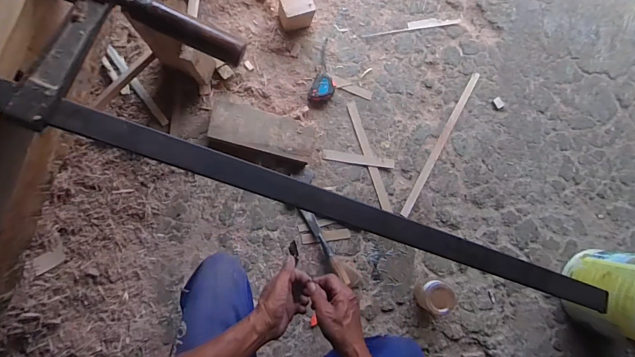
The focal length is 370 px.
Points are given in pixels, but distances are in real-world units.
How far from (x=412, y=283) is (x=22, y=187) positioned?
3.376ft

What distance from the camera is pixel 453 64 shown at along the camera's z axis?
4.063 ft

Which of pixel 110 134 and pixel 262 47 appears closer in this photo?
pixel 110 134

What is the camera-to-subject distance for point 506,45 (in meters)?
1.277

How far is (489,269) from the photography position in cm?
41.9

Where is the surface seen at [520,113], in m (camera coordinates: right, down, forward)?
(0.698, -0.225, 1.259)

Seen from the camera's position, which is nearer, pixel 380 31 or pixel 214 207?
pixel 214 207

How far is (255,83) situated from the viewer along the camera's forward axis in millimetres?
1145

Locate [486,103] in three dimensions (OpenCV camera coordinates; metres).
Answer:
(0.579, -0.258, 1.252)

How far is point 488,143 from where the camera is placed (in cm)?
123.7

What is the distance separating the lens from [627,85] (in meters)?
1.322

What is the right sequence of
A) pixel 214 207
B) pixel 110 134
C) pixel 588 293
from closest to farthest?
1. pixel 110 134
2. pixel 588 293
3. pixel 214 207

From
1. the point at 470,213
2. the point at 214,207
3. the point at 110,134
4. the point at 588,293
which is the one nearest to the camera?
the point at 110,134

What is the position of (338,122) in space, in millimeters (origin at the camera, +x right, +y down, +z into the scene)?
(66, -180, 1182)

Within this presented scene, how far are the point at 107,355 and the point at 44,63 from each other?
0.887 m

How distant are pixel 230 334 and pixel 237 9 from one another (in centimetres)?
98.4

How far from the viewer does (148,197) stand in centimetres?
105.4

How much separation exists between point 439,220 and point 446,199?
0.074 metres

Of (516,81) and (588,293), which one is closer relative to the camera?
(588,293)

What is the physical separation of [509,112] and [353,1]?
651 millimetres

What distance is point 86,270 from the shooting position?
0.956 meters

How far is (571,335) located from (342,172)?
3.115ft

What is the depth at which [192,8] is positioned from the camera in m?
1.067
